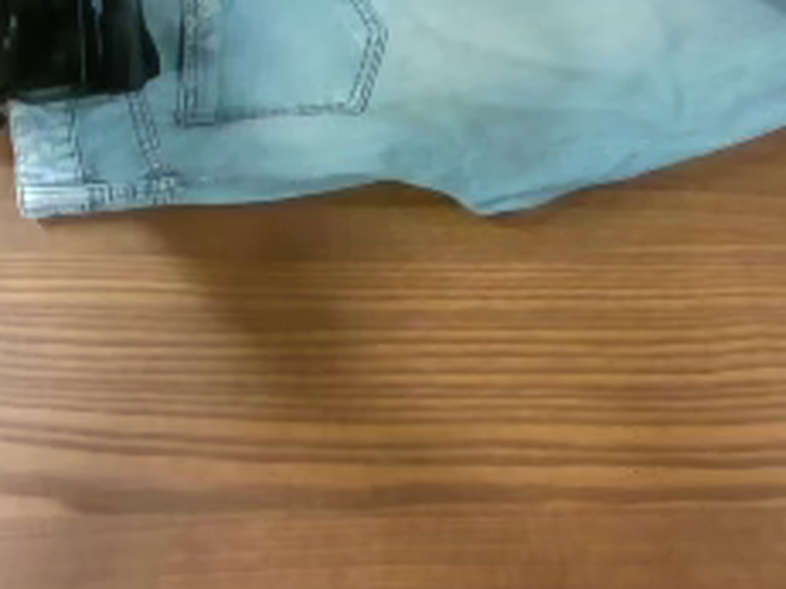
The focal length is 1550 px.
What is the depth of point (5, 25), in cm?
79.6
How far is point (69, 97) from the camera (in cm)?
83.3
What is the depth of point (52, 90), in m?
0.826
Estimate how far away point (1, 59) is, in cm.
80.4
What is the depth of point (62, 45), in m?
0.828
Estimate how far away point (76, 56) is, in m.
0.825
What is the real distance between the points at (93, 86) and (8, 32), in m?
0.060
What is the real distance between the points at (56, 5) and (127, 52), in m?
0.045
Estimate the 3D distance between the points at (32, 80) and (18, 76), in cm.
0.8
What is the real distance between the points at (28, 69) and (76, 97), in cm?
2.9
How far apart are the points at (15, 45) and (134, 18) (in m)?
0.070
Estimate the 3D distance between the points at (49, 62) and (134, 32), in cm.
4.9
